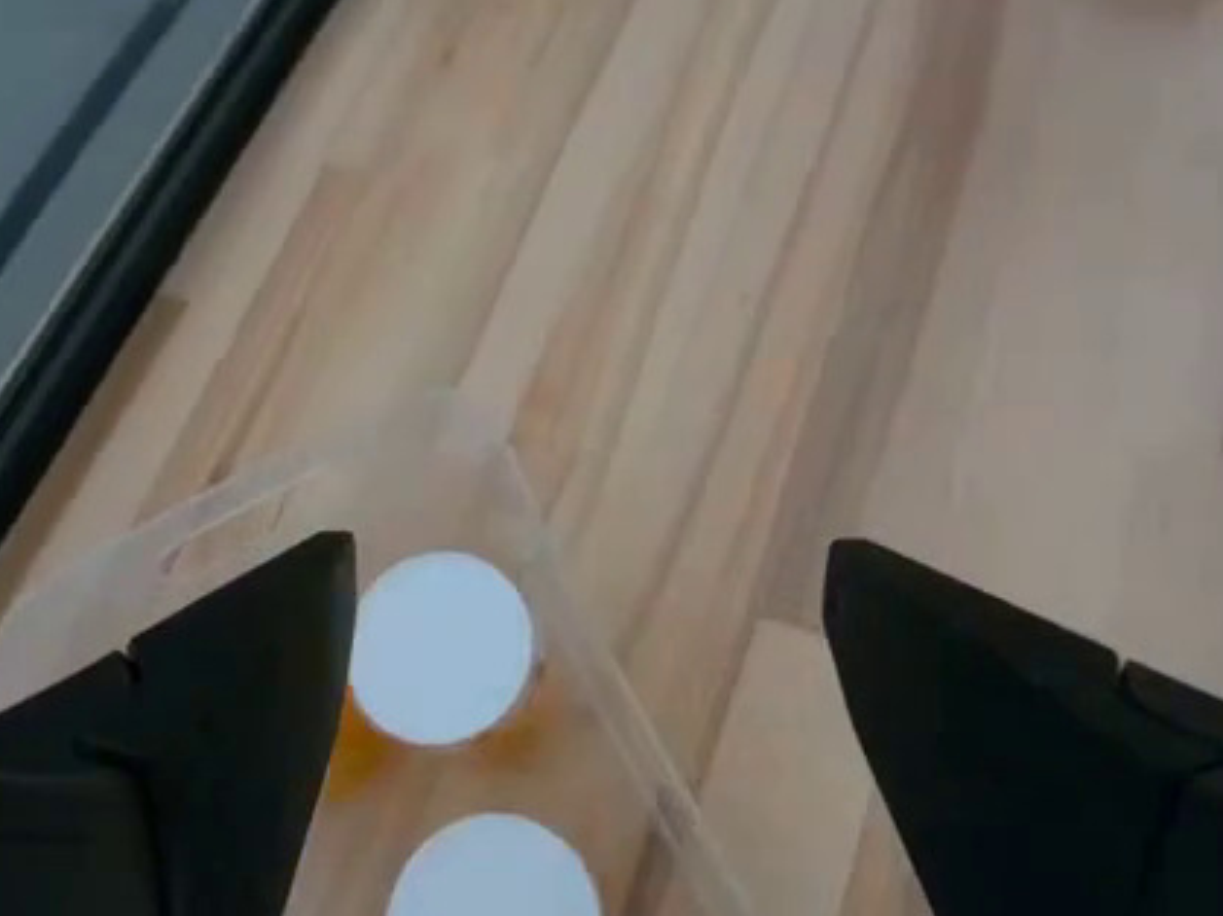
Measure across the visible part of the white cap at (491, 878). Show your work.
True size ≈ 4.0 cm
Edge pixels: (398, 878), (591, 878)
Size in pixels = 591 - 398 = 193 px
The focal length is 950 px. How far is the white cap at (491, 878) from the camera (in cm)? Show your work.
Depth = focal length * true size / size in pixels = 950 * 4.0 / 193 = 19.7 cm
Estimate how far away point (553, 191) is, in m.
0.357
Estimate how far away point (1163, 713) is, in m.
0.066
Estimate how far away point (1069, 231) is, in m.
0.319
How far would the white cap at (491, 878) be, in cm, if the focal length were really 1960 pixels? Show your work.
Depth = focal length * true size / size in pixels = 1960 * 4.0 / 193 = 40.6 cm
